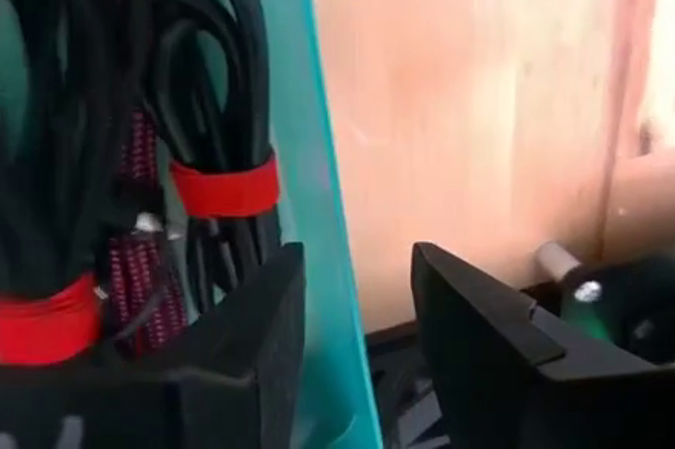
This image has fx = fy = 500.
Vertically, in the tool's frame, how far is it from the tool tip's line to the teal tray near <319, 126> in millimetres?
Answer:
16mm up
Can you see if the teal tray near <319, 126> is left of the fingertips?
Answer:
yep
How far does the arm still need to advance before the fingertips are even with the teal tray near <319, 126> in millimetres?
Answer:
52mm
